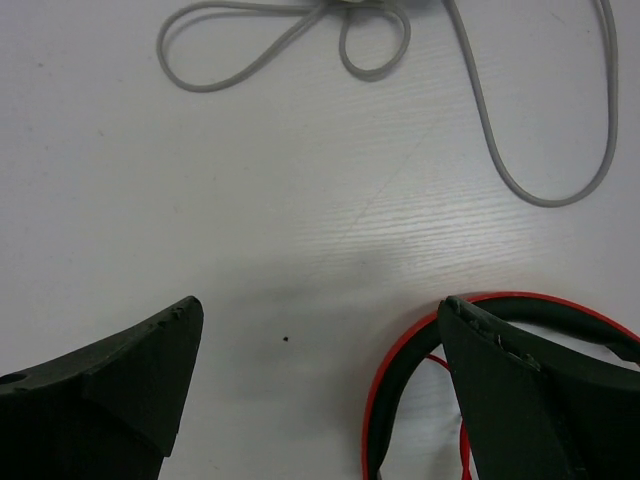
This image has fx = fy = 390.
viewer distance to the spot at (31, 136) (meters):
0.29
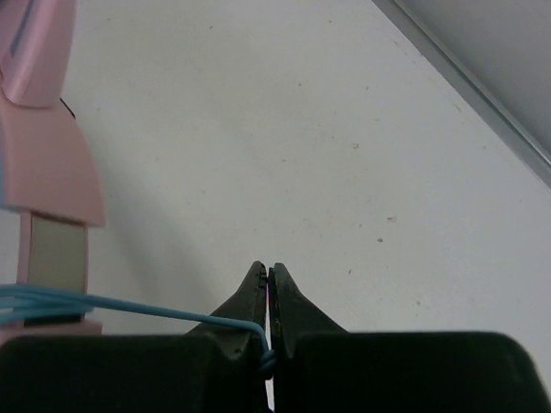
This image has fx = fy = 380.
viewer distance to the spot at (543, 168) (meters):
0.45
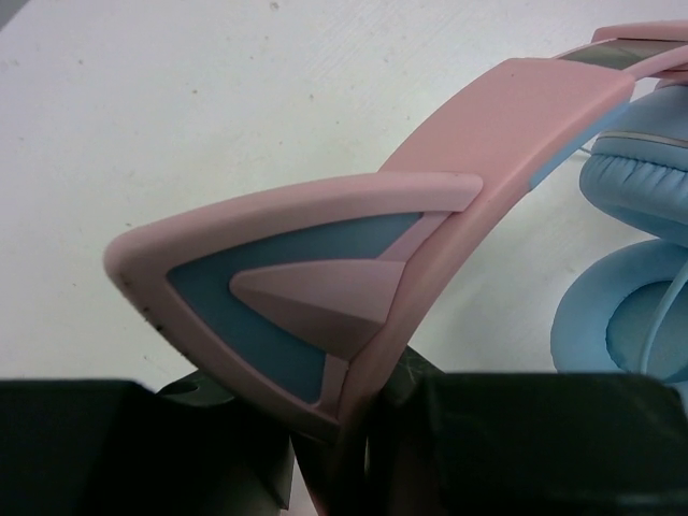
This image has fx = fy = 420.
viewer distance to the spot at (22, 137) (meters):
0.38
